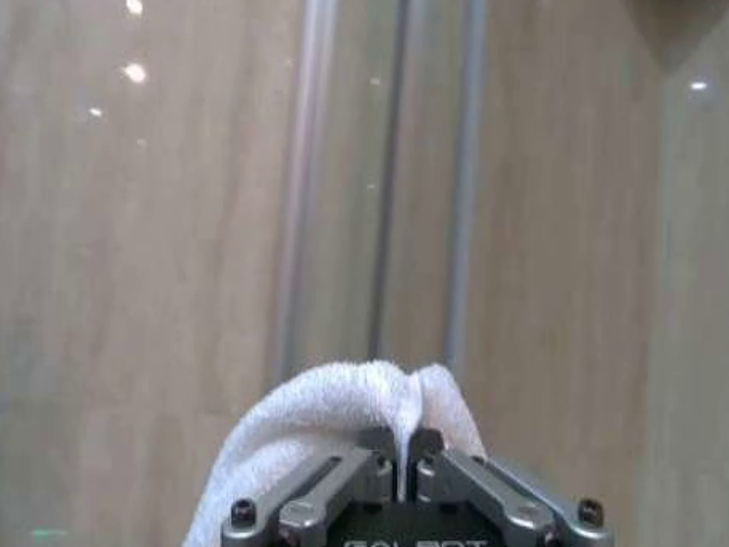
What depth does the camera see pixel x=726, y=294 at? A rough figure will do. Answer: Around 103cm
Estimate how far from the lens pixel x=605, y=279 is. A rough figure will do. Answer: Around 115cm
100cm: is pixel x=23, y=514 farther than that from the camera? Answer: No
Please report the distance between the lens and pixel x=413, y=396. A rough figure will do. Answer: Around 20cm
